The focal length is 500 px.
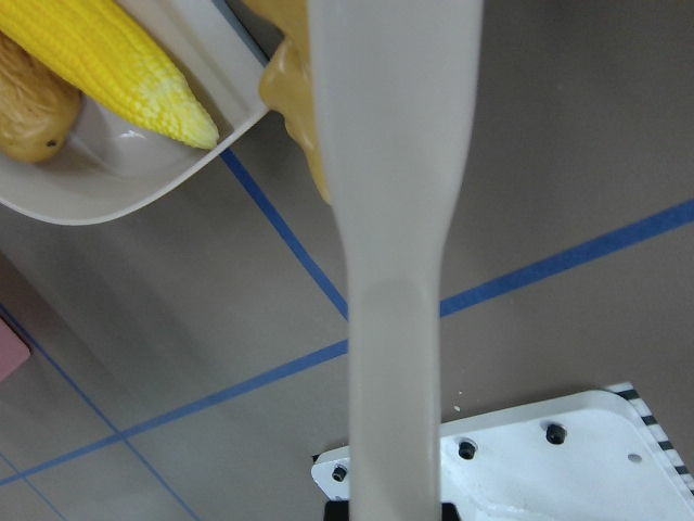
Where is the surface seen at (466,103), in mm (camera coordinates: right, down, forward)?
(29, -38, 123)

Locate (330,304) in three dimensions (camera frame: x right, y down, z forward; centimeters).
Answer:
(-1.2, 3.0, 33.1)

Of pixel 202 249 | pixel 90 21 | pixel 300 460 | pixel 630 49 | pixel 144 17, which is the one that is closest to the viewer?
pixel 630 49

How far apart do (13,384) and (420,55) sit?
70.1cm

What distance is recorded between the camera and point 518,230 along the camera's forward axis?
9.90 inches

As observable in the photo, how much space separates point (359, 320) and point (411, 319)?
0.013 m

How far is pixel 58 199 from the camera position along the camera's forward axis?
1.000 ft

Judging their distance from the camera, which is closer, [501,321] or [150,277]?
[501,321]

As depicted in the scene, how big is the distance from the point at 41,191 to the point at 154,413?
0.284m

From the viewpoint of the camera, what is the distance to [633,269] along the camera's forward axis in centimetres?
23.7

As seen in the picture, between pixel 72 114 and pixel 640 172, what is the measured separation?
1.011ft

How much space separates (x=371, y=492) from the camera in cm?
12.1

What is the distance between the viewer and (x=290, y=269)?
0.330 meters

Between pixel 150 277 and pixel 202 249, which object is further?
pixel 150 277

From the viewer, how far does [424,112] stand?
0.389 ft

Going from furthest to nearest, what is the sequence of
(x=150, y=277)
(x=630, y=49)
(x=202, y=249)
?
(x=150, y=277), (x=202, y=249), (x=630, y=49)

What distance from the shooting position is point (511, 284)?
26.8cm

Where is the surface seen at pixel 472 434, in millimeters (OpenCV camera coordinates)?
(78, 111, 316)

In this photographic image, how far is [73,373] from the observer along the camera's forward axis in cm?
54.2

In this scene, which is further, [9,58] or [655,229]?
[9,58]

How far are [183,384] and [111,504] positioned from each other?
14.73 inches

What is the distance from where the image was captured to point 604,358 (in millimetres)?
267

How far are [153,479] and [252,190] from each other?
1.467ft
